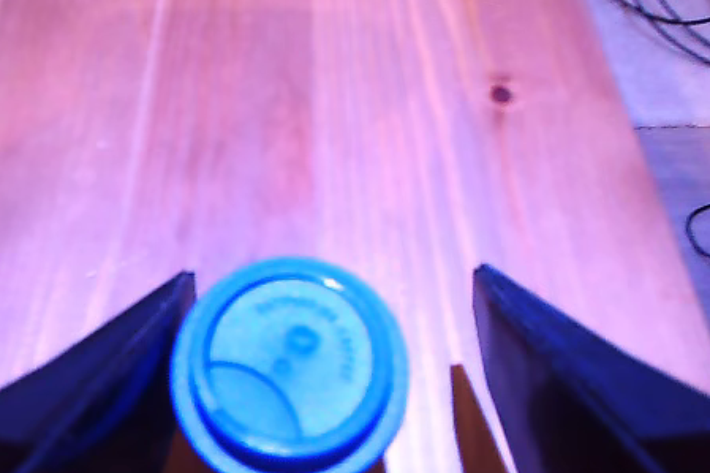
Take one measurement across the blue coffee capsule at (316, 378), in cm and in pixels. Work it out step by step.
Actual span ≈ 3.3 cm
Edges: (169, 378), (407, 378)
Span in the image = 407 - 169 = 238 px
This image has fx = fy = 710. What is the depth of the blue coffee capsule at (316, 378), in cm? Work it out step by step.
Distance = focal length × actual span / span in the image = 710 × 3.3 / 238 = 9.8 cm
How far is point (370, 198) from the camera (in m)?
0.175
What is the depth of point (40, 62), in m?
0.198
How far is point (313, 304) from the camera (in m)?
0.106
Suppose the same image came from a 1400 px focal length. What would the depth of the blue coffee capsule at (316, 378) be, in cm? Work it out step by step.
Distance = focal length × actual span / span in the image = 1400 × 3.3 / 238 = 19.4 cm
